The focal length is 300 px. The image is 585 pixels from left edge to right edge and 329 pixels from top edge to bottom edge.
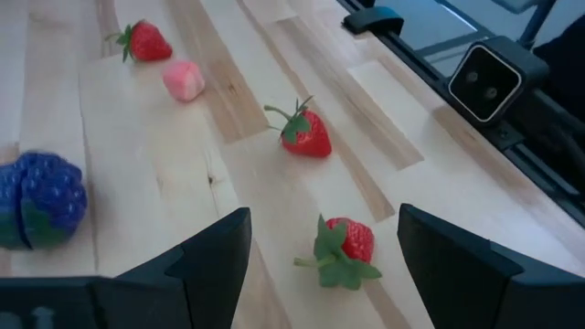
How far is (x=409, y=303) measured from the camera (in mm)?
159

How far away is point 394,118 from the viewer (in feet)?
0.77

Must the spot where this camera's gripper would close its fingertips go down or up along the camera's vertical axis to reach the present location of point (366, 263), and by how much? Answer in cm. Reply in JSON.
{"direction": "down", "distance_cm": 2.7}

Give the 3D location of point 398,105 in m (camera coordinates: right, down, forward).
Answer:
(0.084, -0.051, 0.243)

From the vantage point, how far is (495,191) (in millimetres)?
198

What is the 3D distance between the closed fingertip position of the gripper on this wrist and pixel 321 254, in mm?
48

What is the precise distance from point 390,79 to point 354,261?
18.0 centimetres

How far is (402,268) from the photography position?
0.17 metres

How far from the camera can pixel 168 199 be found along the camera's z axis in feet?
0.64

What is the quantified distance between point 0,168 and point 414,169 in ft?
0.81

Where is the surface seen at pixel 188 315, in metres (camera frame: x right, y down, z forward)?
(-0.022, 0.030, 0.060)

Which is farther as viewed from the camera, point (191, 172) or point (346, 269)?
point (191, 172)

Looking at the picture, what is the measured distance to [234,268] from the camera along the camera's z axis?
0.283 ft

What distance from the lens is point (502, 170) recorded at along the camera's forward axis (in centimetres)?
20.7

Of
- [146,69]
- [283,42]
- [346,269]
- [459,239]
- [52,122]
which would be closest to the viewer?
[459,239]

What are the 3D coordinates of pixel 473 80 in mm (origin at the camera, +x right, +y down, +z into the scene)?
(129, -64, 214)

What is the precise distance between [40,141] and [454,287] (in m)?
0.28

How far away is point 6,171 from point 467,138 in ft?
0.96

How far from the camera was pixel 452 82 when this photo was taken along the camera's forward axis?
0.23 m

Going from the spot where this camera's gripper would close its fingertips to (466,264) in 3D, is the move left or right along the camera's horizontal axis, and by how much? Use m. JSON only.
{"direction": "right", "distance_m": 0.030}

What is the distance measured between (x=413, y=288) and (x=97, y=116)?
0.26 metres

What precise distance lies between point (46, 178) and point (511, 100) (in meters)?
0.28

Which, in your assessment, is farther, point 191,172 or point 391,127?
point 391,127

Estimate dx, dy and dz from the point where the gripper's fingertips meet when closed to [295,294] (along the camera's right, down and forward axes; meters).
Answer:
(-0.010, 0.050, 0.052)

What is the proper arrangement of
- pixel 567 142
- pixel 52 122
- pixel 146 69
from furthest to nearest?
pixel 146 69
pixel 52 122
pixel 567 142

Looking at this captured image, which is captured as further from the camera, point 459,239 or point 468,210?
point 468,210

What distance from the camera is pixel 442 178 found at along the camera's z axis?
203mm
